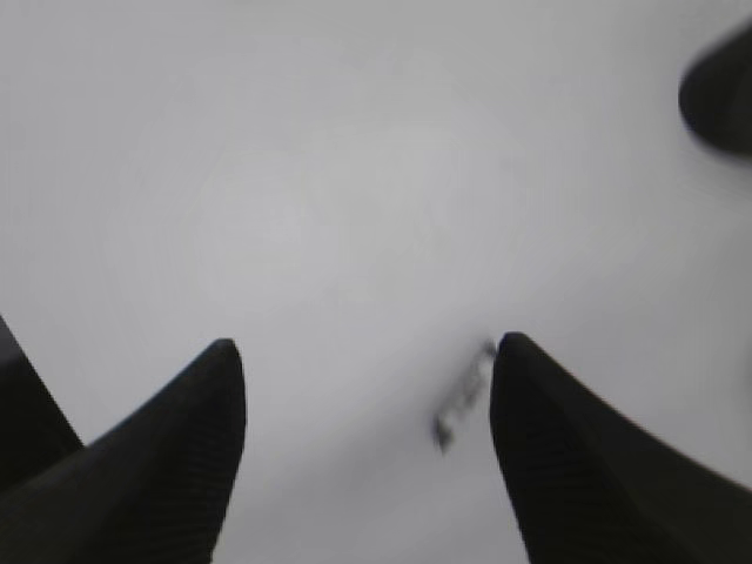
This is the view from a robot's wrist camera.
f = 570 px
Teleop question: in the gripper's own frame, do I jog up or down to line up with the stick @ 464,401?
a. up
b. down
b. down

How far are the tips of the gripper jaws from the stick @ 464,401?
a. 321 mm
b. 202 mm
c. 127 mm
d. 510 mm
b. 202 mm

